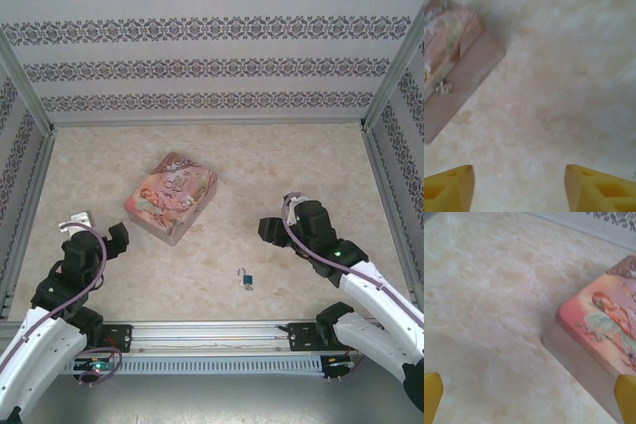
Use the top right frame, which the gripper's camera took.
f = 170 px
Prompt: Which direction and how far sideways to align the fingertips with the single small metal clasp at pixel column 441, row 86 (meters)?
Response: Left by 0.120 meters

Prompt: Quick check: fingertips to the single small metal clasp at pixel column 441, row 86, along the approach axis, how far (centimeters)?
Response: Roughly 19.0 centimeters

